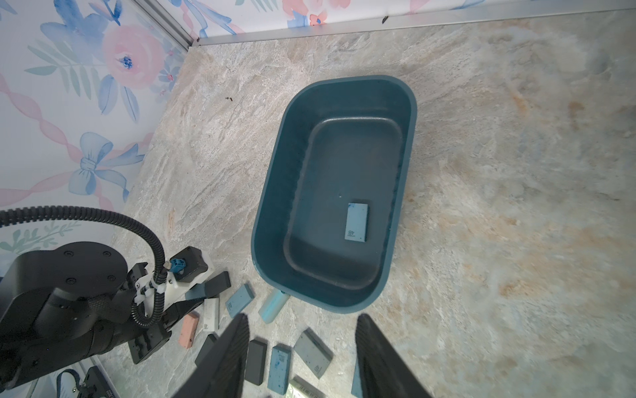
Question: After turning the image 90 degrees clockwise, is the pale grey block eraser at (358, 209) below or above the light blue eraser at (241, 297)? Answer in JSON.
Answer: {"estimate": "below"}

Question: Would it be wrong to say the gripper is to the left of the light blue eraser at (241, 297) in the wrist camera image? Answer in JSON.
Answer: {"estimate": "yes"}

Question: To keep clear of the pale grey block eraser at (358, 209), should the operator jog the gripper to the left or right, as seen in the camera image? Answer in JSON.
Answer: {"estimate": "left"}

